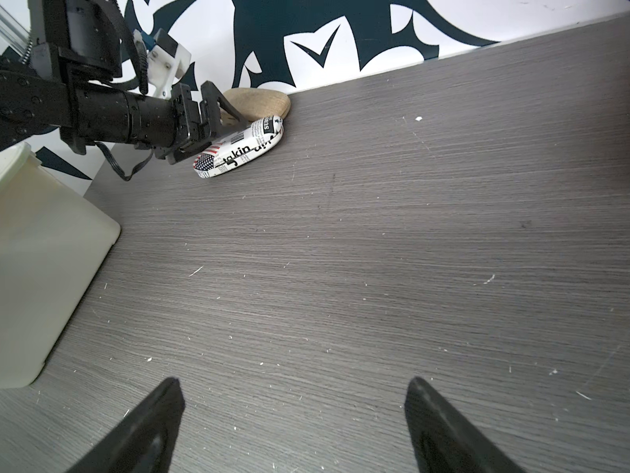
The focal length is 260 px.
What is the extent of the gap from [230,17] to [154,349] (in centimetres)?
49.2

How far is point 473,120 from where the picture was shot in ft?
1.089

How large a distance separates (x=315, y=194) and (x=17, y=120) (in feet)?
0.975

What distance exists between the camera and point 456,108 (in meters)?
0.349

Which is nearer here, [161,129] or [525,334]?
[525,334]

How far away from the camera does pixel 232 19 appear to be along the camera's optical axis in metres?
0.437

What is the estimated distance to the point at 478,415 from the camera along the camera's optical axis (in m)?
0.206

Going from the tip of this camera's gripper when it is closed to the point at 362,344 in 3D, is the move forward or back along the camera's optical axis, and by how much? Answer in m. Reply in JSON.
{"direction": "forward", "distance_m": 0.159}

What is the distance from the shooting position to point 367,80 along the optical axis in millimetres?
435

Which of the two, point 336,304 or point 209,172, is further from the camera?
point 209,172

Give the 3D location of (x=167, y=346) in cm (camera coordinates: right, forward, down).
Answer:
(-18.9, 32.3, 13.0)

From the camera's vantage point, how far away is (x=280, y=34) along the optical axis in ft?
1.448

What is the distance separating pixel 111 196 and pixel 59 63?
1.246 ft

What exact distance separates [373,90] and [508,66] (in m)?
0.167

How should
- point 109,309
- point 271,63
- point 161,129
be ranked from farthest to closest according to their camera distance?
point 271,63 → point 109,309 → point 161,129

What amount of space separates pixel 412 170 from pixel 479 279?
13.8cm

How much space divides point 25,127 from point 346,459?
38.5cm

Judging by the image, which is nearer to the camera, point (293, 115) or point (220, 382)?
point (220, 382)

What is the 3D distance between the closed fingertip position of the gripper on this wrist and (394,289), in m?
0.192

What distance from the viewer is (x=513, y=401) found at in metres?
0.204

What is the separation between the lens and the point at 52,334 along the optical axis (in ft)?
1.231

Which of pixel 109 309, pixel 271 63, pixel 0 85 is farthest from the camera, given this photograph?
pixel 271 63

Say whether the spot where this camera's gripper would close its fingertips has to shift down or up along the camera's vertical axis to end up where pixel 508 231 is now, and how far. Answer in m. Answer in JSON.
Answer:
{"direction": "up", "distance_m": 0.056}

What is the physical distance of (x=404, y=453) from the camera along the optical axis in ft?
0.682

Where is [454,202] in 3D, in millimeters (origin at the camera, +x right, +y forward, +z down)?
(146, 290, -33)

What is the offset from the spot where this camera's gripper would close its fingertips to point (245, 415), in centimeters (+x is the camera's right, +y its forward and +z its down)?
(-6.4, 16.2, 11.4)

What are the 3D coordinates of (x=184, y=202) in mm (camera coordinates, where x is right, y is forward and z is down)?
(-229, 446, -54)
